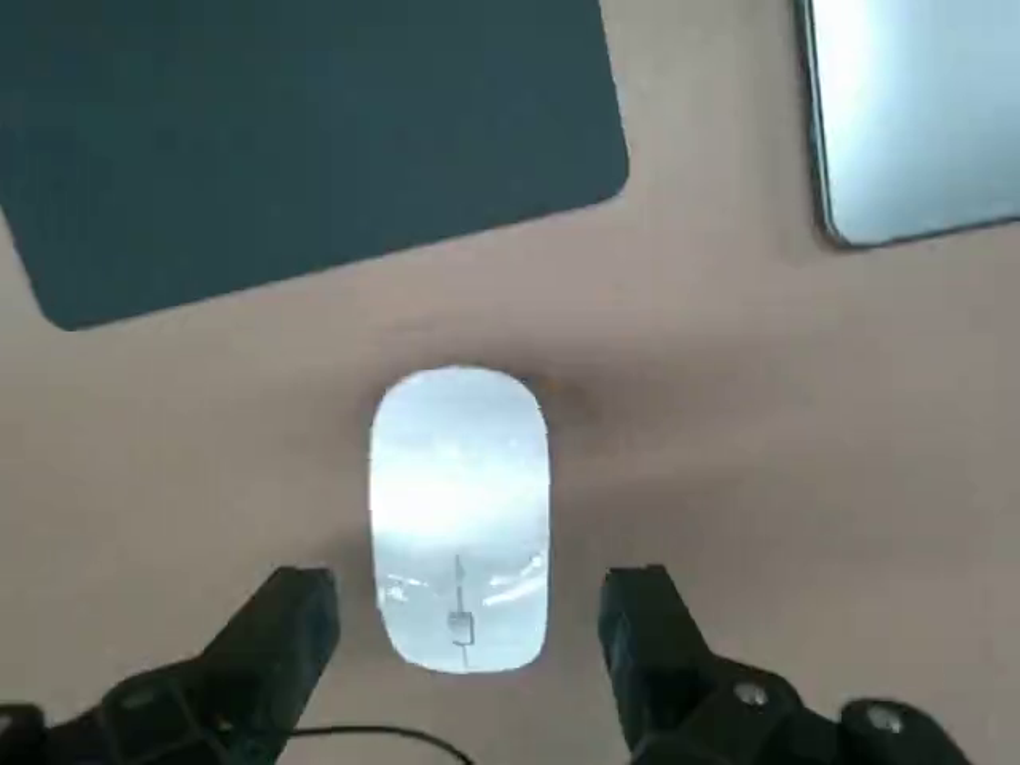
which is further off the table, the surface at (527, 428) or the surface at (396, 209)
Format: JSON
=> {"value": "surface at (527, 428)"}
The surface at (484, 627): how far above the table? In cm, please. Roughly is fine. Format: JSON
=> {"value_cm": 3}
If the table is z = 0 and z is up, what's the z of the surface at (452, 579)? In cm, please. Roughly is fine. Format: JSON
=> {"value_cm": 3}
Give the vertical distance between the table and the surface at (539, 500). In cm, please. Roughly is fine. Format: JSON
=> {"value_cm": 3}
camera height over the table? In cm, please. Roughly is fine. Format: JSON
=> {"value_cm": 21}
